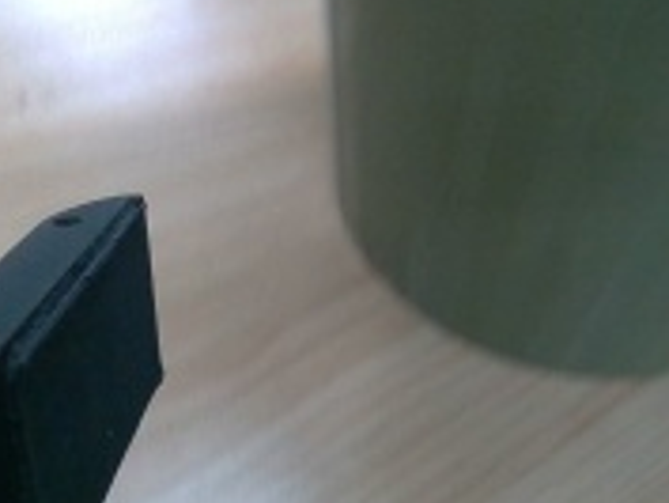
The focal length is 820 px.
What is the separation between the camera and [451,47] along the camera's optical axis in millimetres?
168

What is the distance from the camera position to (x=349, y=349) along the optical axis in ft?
0.788

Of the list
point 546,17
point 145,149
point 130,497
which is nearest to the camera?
point 546,17

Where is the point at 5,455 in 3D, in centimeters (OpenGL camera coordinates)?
(-2.8, -1.8, -7.2)

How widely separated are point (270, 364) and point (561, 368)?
0.084 m

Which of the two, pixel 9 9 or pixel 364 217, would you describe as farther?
pixel 9 9

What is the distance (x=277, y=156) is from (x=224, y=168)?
0.019 meters

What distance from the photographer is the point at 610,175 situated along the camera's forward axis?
0.554 feet

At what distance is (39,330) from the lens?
7.6cm

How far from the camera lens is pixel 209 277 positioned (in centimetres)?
25.5

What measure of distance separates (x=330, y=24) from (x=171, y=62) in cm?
12.0

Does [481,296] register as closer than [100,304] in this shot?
No

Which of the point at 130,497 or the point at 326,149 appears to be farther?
the point at 326,149

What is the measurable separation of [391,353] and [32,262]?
164 millimetres

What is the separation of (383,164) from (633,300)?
74 millimetres

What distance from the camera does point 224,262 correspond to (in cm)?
25.9

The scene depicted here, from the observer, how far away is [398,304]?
9.89 inches

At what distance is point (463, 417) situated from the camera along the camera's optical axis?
0.228 meters

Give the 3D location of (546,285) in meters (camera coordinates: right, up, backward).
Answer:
(0.054, -0.009, -0.207)

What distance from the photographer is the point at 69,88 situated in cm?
30.7

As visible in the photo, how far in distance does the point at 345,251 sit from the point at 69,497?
18.7 centimetres

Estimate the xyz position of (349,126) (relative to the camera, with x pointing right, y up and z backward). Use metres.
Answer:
(0.005, 0.035, -0.230)

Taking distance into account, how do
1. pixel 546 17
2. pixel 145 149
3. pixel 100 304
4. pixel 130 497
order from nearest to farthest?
pixel 100 304, pixel 546 17, pixel 130 497, pixel 145 149
